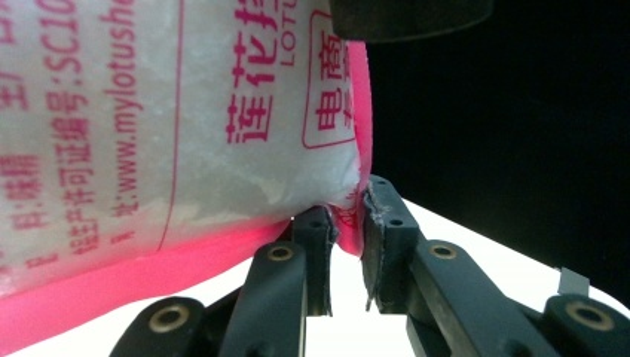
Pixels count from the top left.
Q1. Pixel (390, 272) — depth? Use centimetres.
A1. 8 centimetres

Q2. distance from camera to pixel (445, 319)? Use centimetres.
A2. 6 centimetres

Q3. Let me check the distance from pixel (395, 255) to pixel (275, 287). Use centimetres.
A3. 3 centimetres

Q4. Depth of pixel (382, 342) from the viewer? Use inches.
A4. 7 inches

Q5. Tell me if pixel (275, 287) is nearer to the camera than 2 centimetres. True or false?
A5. false

